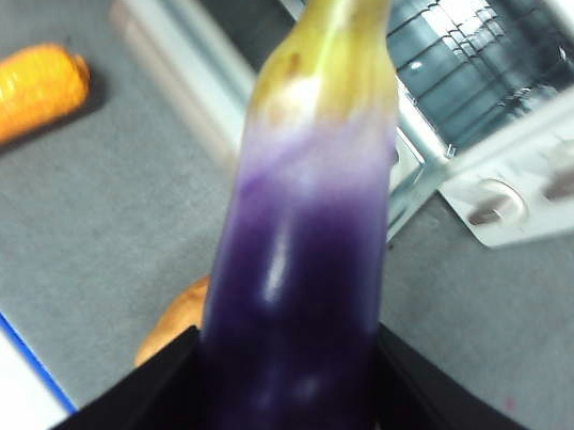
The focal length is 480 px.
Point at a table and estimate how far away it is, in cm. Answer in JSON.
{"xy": [93, 215], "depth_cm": 35.0}
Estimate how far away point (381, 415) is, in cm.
10.5
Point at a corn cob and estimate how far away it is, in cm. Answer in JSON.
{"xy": [8, 97], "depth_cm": 31.8}
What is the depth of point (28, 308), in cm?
32.8
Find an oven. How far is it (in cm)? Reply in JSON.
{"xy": [530, 185], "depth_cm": 30.4}
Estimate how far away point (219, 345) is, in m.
0.093
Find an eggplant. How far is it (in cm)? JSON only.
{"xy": [301, 237], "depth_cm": 9.0}
